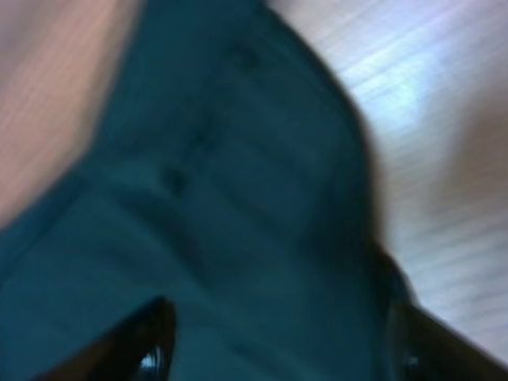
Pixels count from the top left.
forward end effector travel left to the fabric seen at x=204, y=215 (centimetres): 14
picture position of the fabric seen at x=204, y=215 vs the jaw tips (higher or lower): higher
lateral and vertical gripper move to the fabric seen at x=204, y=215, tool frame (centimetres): left: 5, then down: 5
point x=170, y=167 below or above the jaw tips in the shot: above
